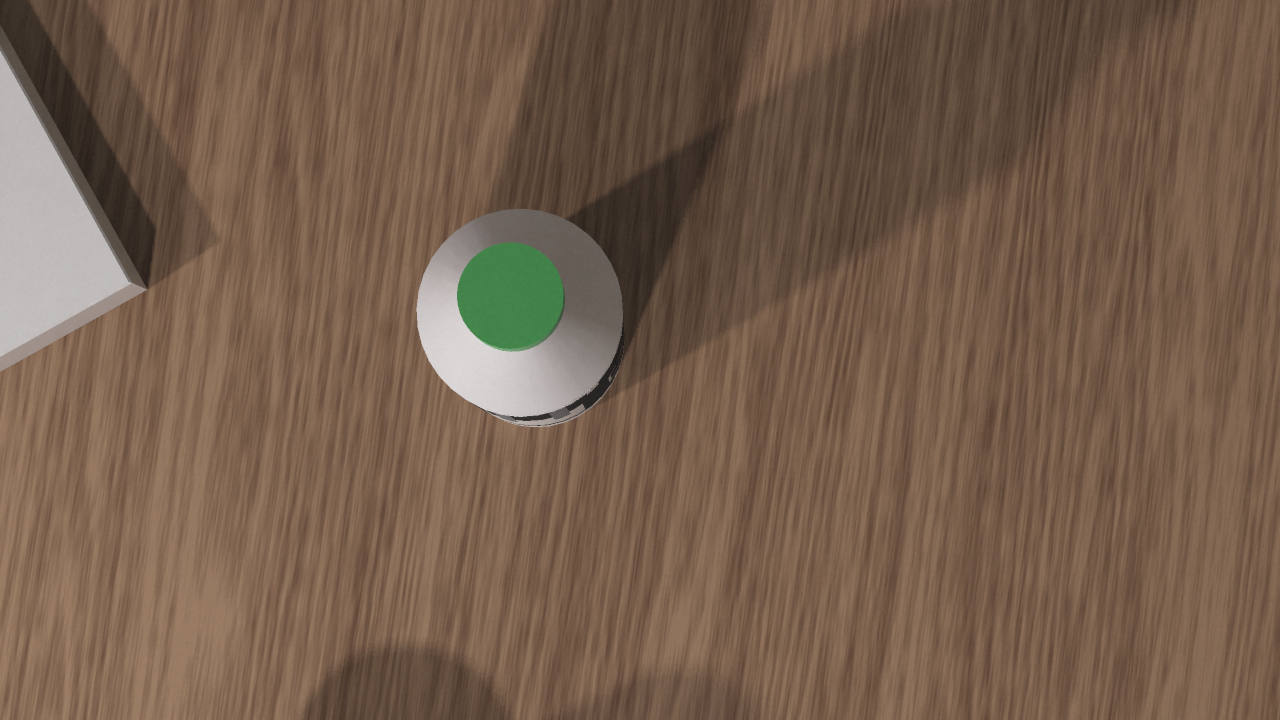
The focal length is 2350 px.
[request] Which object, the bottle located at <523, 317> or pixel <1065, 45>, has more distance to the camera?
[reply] Pixel <1065, 45>.
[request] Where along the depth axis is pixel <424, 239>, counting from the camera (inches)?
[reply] ~33.2in.
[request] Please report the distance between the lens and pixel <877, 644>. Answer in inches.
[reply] ~32.9in.
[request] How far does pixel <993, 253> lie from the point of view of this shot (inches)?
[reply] ~33.3in.
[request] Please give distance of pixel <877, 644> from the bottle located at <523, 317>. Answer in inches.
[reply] ~9.5in.
